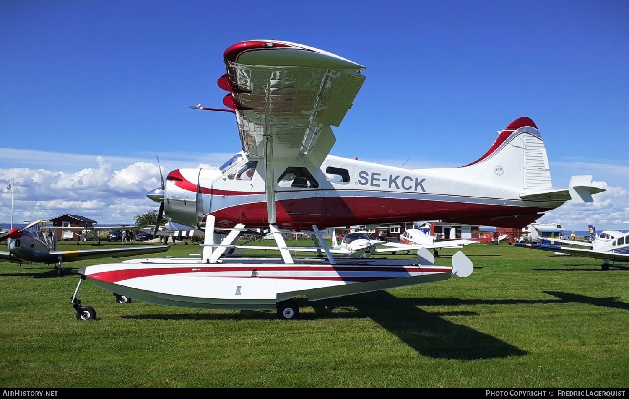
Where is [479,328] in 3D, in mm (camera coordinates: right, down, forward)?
(2643, 2060, 6871)

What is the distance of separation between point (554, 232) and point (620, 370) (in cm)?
8460

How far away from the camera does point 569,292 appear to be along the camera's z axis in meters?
10.9

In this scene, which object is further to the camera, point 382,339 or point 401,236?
point 401,236

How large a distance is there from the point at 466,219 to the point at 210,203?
5065mm

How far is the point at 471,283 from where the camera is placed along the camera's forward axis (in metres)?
12.7

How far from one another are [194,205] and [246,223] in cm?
104

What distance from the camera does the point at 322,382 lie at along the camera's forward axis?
14.4 feet

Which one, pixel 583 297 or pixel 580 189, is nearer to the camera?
pixel 580 189

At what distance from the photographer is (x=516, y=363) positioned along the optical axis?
16.7 feet

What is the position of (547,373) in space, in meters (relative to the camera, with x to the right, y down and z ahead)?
(2.54, 1.90, 4.70)

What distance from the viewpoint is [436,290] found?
37.5 feet

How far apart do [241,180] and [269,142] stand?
57.9 inches

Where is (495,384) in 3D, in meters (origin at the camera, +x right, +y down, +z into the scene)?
(1.83, 1.86, 4.33)

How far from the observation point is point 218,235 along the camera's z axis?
33.9 feet

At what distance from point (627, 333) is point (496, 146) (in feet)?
13.3

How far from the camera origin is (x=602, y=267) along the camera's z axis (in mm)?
18250

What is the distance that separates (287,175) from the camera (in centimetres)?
826

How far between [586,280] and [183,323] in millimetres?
12660

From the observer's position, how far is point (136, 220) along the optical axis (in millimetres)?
71938

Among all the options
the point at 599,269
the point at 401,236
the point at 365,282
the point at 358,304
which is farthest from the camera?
the point at 401,236

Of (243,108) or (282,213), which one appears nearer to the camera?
(243,108)

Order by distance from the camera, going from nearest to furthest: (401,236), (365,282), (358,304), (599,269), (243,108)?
(243,108) < (365,282) < (358,304) < (599,269) < (401,236)
